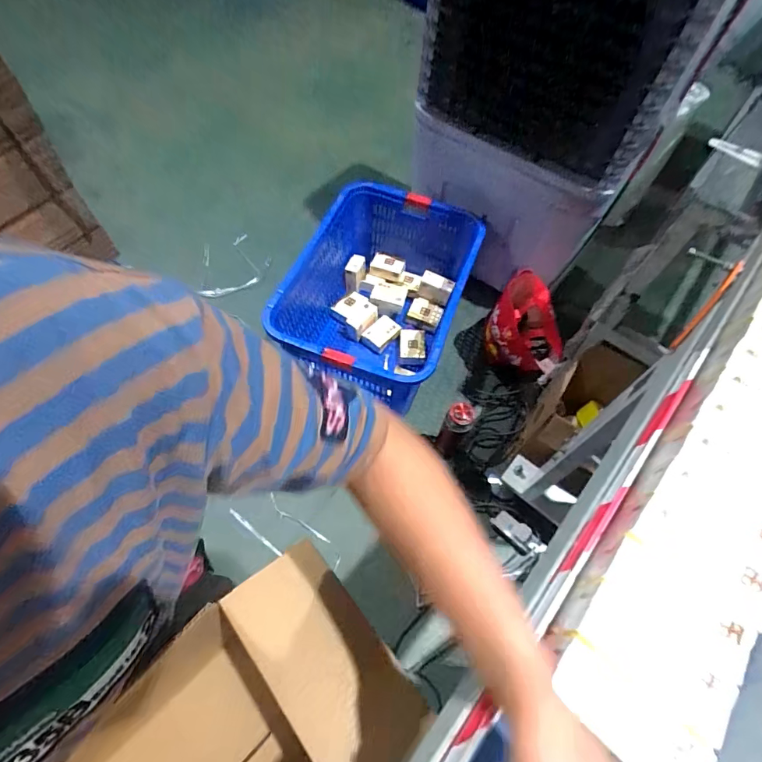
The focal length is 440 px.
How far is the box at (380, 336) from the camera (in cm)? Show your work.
Edges: (367, 346), (394, 321)
True size ≈ 13.2 cm
Apparent size = √((394 - 367)² + (346 - 321)²) = 37 px
Depth = focal length × true size / apparent size = 440 × 13.2 / 37 = 157.0 cm
